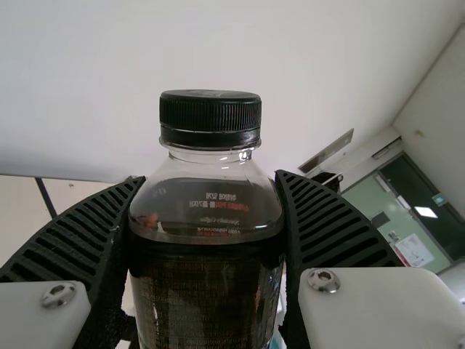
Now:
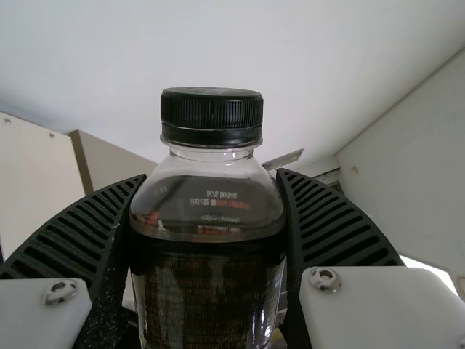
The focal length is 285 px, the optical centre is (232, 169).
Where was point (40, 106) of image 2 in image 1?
[94, 162]
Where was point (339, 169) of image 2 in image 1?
[401, 137]
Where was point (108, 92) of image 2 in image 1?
[145, 133]
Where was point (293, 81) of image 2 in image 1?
[317, 65]
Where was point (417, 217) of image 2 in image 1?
out of view
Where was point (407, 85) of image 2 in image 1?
[453, 25]
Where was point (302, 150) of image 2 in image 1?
[352, 130]
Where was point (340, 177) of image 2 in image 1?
[404, 146]
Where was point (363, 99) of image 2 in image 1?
[403, 58]
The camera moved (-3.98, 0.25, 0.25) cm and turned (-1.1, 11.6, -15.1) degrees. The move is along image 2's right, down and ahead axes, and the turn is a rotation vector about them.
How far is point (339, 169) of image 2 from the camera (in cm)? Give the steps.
In image 1: (401, 137)
Lens distortion: small
Corrected for the turn = (401, 137) rotated by (1.1, -11.6, 15.1) degrees = (334, 169)
Shift in x = 334 - 339 = -5 px, too small to triangulate
Estimated depth ~ 274.9 cm
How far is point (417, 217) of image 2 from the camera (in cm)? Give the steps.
In image 1: out of view, so can't triangulate
Estimated depth ~ 193.3 cm
